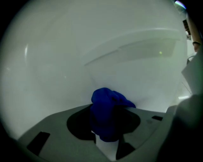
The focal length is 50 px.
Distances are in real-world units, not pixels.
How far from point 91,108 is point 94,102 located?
0.012 metres

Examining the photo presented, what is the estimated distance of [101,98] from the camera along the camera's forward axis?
0.084 metres

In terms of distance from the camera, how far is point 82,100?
0.110m

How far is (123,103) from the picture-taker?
0.285 ft

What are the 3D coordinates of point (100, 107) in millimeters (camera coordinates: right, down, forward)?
(-2, 47, 77)

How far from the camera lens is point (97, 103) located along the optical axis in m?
0.081

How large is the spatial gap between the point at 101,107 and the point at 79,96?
2.47 inches

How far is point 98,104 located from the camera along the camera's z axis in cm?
8.0

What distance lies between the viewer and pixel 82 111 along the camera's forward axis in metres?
0.059

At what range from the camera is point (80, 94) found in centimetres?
10.8

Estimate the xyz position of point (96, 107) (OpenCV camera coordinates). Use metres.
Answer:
(-0.011, 0.047, 0.079)

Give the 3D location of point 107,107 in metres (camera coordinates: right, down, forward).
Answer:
(0.010, 0.047, 0.077)

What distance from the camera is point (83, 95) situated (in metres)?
0.108

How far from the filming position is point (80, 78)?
4.11 inches
